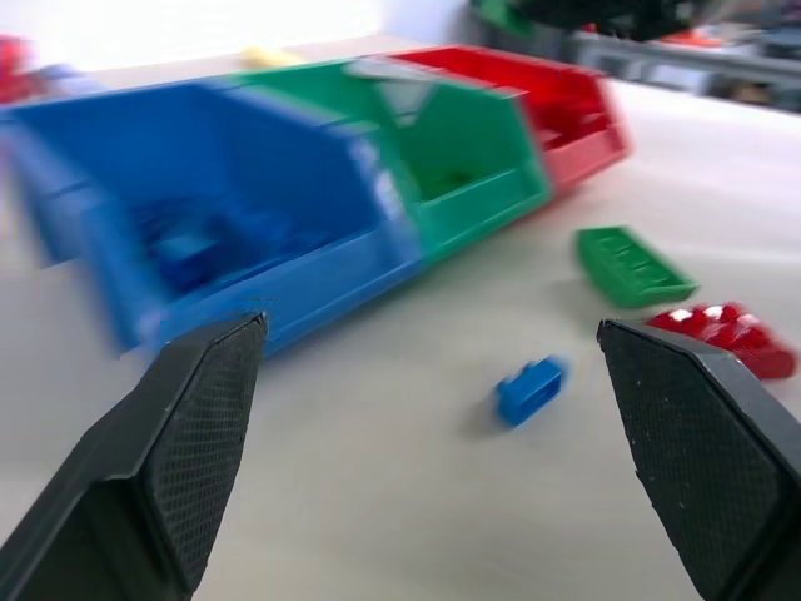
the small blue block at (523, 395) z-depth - 18 centimetres
